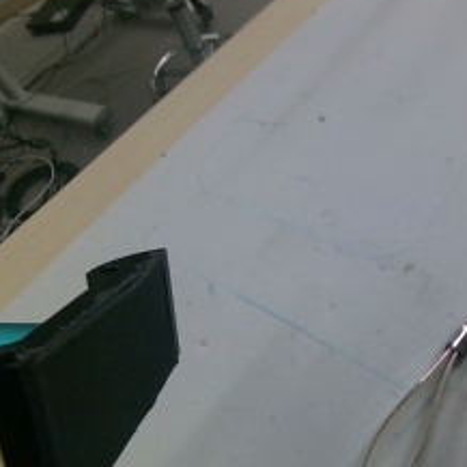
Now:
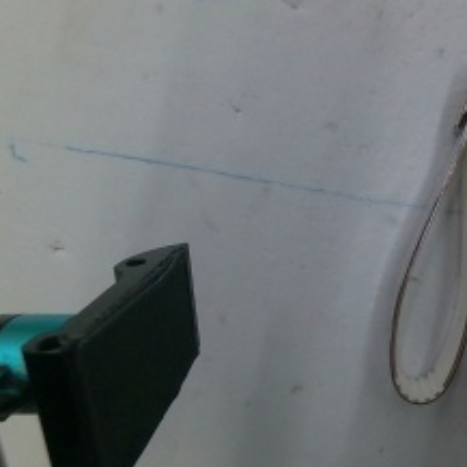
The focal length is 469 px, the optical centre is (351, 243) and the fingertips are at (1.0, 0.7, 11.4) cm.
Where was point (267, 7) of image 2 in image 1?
[369, 266]
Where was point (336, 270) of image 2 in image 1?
[351, 412]
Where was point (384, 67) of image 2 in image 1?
[417, 311]
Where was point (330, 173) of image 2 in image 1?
[370, 356]
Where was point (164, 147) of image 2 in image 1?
[287, 311]
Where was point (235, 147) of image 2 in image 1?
[324, 325]
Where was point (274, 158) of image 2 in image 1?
[342, 337]
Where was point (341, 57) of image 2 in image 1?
[397, 299]
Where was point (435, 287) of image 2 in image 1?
[406, 445]
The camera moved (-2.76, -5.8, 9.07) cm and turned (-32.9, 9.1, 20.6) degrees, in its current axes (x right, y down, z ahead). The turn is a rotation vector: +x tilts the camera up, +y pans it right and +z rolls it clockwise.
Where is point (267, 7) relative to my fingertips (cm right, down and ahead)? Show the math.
In image 1: (369, 266)
Lens distortion: small, but the parallax is too slight for a reliable depth
Estimated depth ≈ 14.2 cm
Right of the camera = (x - centre x) × depth / focal length = (267 - 351) × 14.2 / 469 = -2.5 cm
Down from the camera = (y - centre y) × depth / focal length = (7 - 243) × 14.2 / 469 = -7.1 cm
Offset = (right, down, depth) - fingertips = (-2.5, -7.1, 14.2) - (1.0, 0.7, 11.4) = (-3.5, -7.8, 2.8) cm
Between the fingers? no
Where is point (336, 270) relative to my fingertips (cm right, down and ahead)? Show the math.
In image 1: (351, 412)
Lens distortion: small
Without the rotation = (351, 412) rotated by (32.9, -9.1, -20.6) degrees = (286, 143)
Shift in y = 143 - 270 = -127 px
Pixels from centre = 143 - 243 = -100 px
Depth = (focal length × move down - pixels from centre × move ahead) / shift = (469 × (-5.8) - (-100) × 9.07) / (-127) = (-2720.2 - (-907)) / (-127) = -1813.2 / (-127) = 14.3 cm
Right of the camera = (x - centre x) × depth / focal length = (336 - 351) × 14.3 / 469 = -0.5 cm
Down from the camera = (y - centre y) × depth / focal length = (270 - 243) × 14.3 / 469 = 0.8 cm
Offset = (right, down, depth) - fingertips = (-0.5, 0.8, 14.3) - (1.0, 0.7, 11.4) = (-1.5, 0.1, 2.9) cm
Between the fingers? no
